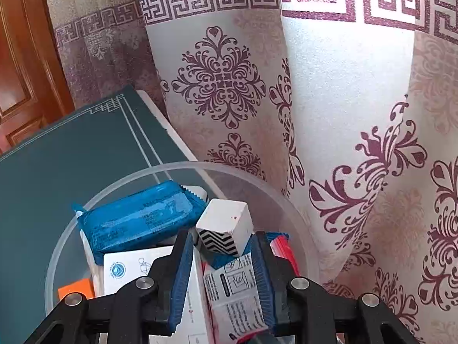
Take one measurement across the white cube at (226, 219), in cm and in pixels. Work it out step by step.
Actual size ≈ 4.0 cm
Opposite edges: (220, 254), (230, 200)
Apparent size = √((230 − 220)² + (254 − 200)²) = 55 px
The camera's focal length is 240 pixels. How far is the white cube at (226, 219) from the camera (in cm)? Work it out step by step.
Depth = focal length × actual size / apparent size = 240 × 4.0 / 55 = 17.5 cm
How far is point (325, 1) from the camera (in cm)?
6.7
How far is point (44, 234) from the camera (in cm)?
23.4
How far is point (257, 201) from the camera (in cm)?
21.7
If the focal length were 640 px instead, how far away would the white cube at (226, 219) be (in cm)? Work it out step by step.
Depth = focal length × actual size / apparent size = 640 × 4.0 / 55 = 46.5 cm
